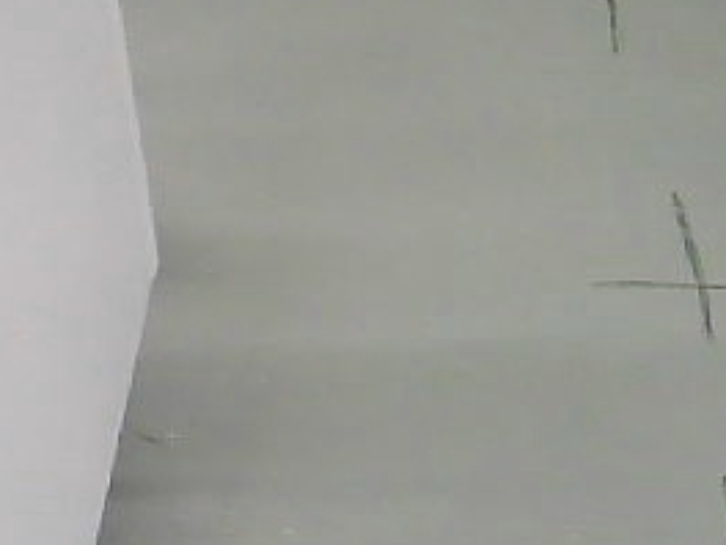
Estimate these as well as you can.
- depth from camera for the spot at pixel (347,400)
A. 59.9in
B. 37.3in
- A. 59.9in
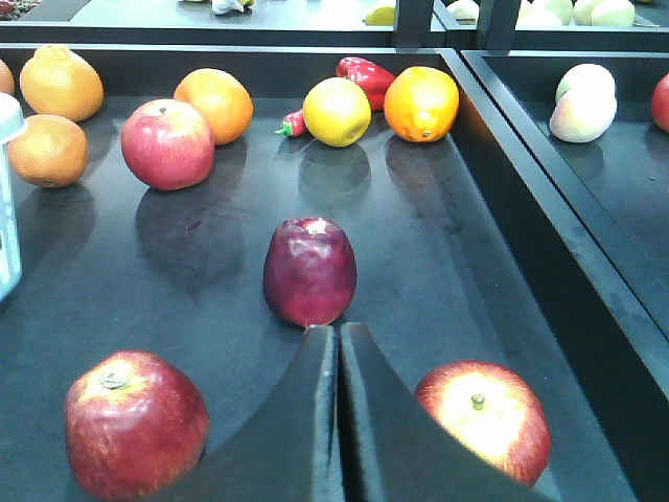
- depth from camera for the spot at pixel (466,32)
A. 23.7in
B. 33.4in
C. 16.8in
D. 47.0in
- B. 33.4in
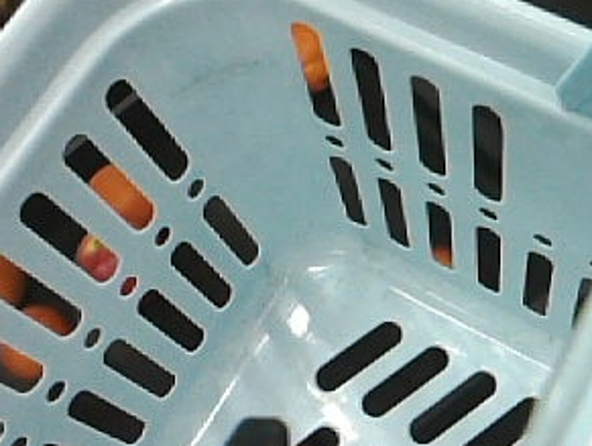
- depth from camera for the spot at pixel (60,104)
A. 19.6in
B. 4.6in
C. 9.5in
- C. 9.5in
